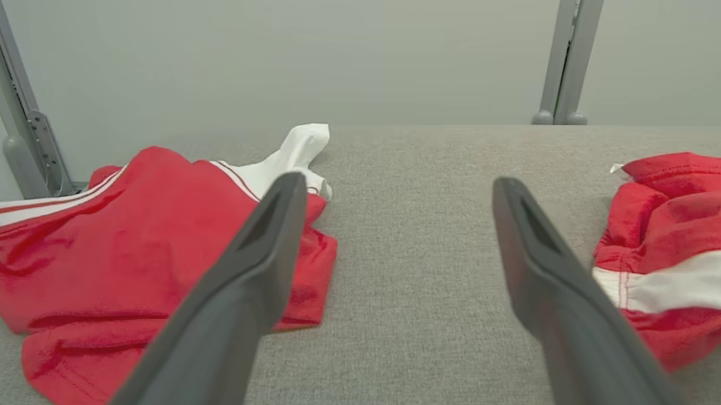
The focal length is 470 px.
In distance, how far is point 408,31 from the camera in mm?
803

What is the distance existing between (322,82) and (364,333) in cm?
65.2

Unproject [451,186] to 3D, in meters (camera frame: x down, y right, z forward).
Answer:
(-0.014, 0.081, 0.410)

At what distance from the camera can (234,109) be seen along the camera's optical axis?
2.939 ft

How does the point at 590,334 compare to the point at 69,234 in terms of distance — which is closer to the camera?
the point at 590,334

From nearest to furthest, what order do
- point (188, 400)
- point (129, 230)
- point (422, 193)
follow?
1. point (188, 400)
2. point (129, 230)
3. point (422, 193)

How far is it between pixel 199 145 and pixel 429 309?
0.328m

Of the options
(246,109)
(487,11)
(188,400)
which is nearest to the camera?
(188,400)

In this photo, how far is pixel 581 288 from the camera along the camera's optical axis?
7.4 cm

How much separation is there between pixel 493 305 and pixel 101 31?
834 mm

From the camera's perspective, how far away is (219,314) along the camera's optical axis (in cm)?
7.2

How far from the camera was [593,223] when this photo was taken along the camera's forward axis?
1.190 ft

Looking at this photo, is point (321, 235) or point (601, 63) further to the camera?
point (601, 63)

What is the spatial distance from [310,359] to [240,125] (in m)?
0.701

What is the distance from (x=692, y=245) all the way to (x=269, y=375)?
227 millimetres

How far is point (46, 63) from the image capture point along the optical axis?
850 mm

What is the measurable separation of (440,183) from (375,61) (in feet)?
1.594

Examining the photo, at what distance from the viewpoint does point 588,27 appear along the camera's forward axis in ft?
2.581

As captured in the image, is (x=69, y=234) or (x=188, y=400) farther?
(x=69, y=234)

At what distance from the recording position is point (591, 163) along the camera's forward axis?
442 mm

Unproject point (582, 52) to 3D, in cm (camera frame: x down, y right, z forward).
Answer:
(-27.5, 40.6, 81.1)

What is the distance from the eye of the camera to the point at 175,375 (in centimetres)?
6.4

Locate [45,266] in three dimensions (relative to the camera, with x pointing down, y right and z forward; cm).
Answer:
(4.4, -21.5, 32.8)
